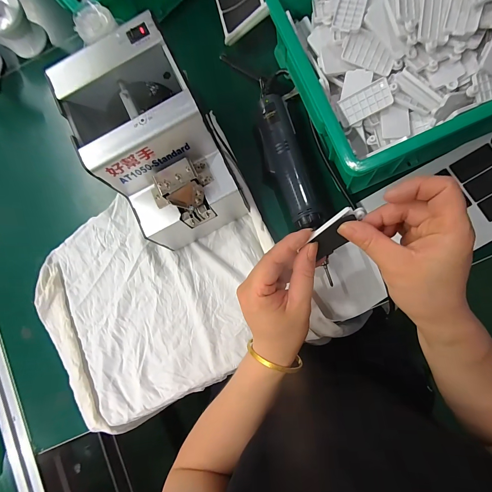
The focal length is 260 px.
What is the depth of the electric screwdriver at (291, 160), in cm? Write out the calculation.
Edge pixels: (262, 77), (304, 227)
Real size across the line of sight ≈ 21.1 cm
Size in pixels = √((304 - 262)² + (227 - 77)²) = 156 px
Depth = focal length · real size / size in pixels = 260 · 21.1 / 156 = 35.2 cm
